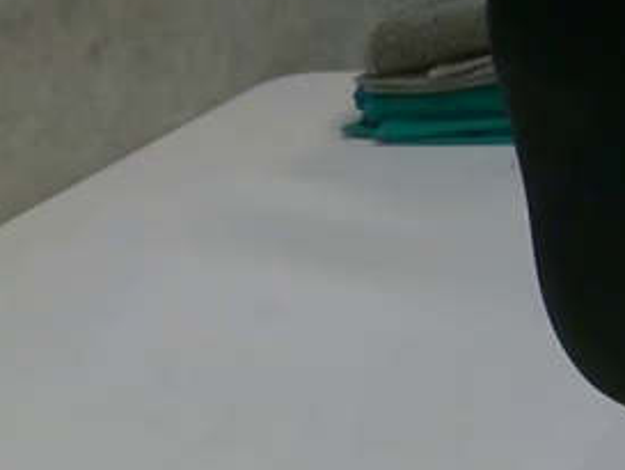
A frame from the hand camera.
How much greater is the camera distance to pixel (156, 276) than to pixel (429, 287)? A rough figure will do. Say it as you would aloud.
Three inches
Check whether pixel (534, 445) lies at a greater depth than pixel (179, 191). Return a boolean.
False
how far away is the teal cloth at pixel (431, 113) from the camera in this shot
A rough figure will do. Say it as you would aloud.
Twenty-seven inches
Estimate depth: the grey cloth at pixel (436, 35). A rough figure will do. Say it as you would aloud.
Twenty-seven inches
